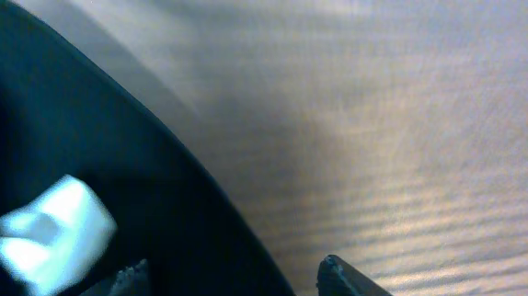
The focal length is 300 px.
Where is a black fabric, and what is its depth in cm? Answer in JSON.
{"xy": [77, 138], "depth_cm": 12.8}
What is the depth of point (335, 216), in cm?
13.0
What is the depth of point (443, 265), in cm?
12.8
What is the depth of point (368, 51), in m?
0.151
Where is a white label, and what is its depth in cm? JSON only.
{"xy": [49, 233], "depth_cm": 11.0}
